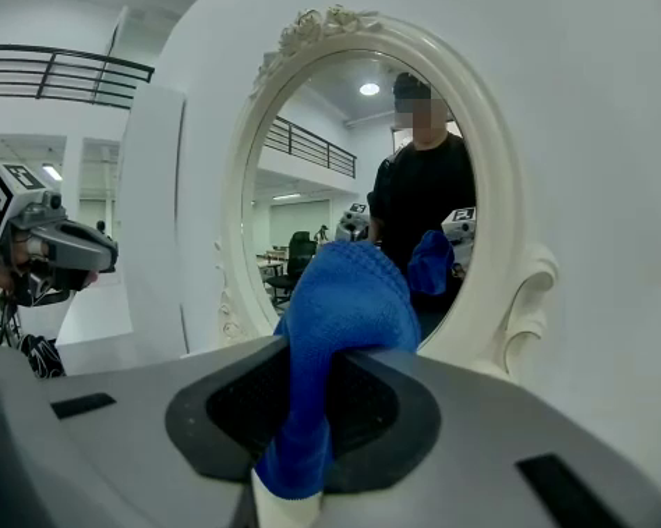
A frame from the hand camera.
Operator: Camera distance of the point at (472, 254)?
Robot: 22.2 centimeters.
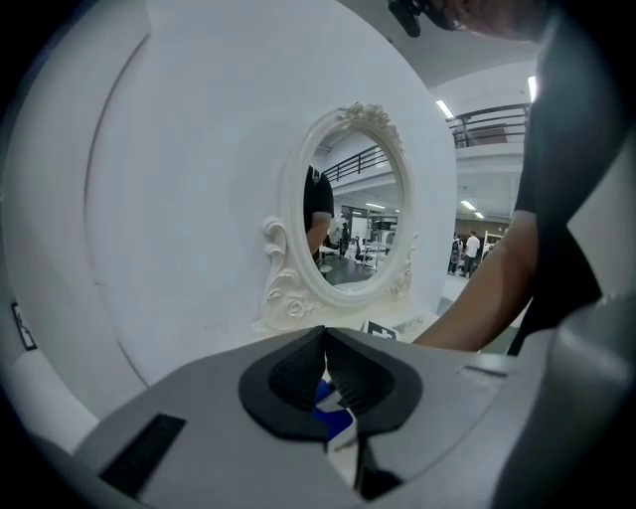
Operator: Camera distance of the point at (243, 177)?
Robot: 32.0 centimeters.
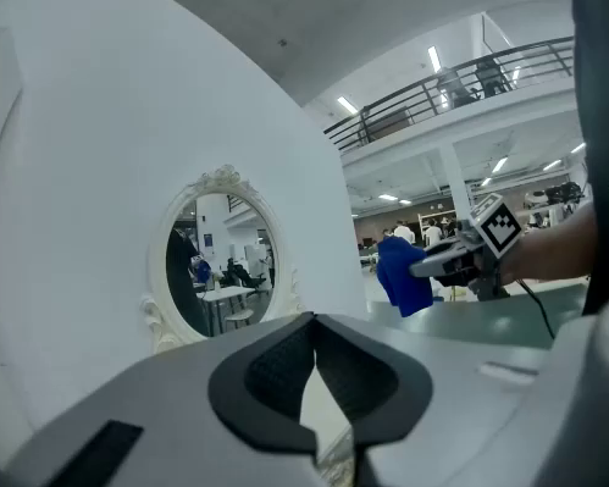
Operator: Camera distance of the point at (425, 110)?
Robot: 233.8 centimeters.
